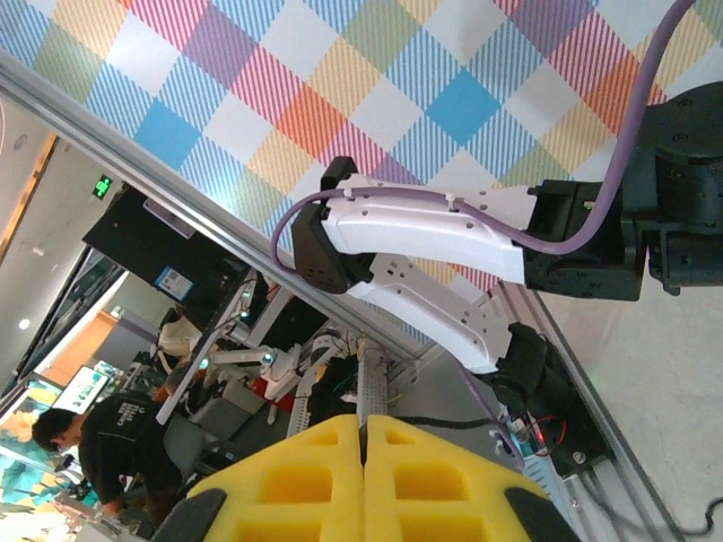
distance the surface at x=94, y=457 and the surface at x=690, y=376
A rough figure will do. around 255 centimeters
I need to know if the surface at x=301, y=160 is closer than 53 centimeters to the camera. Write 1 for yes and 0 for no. 0
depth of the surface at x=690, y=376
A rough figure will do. around 48 centimeters
